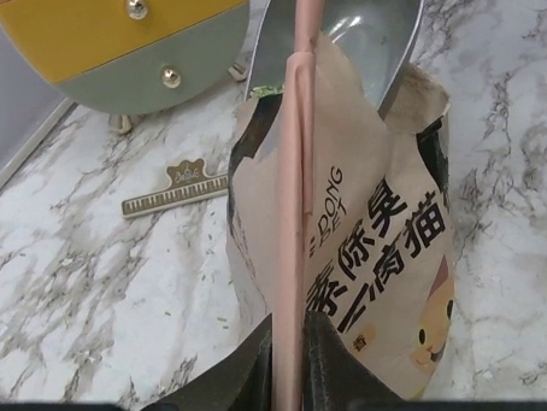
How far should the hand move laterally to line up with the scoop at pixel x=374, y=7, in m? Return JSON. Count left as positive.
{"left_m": -0.038}
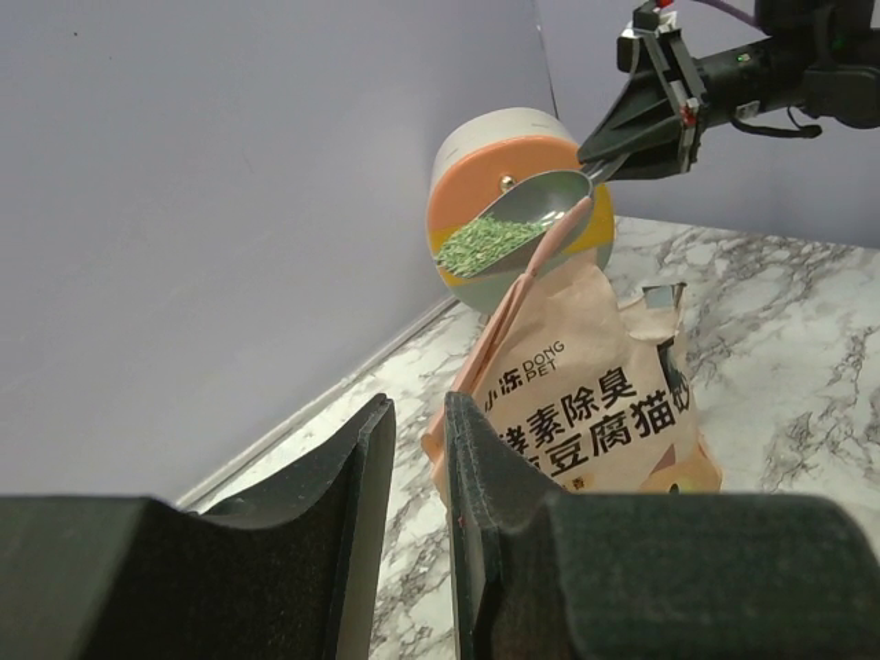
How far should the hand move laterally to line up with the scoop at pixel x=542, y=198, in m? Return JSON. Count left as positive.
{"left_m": -0.091}
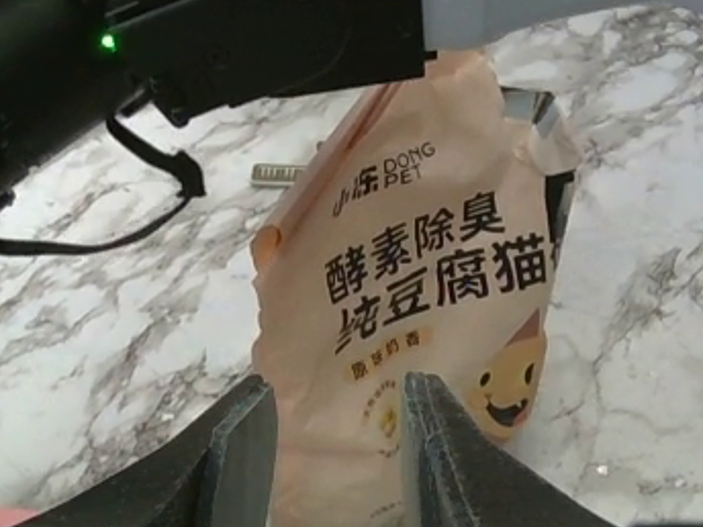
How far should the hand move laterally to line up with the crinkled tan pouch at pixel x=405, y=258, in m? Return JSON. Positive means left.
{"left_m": -0.023}
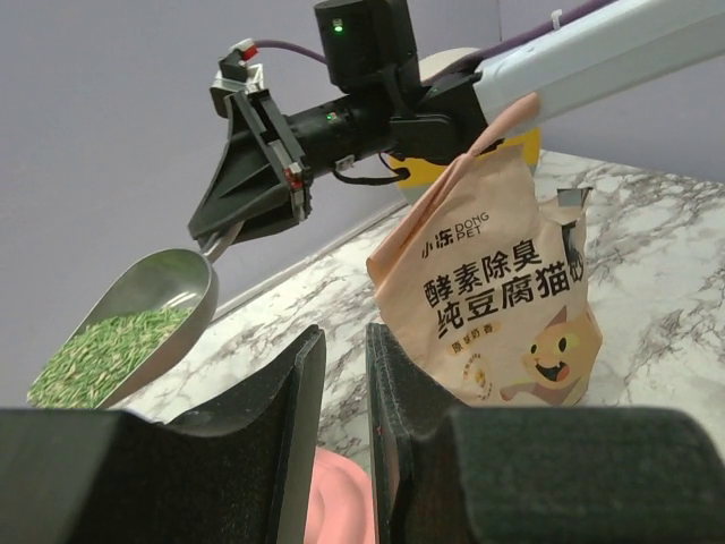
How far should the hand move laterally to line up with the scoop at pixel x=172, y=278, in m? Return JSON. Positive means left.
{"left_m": 0.137}
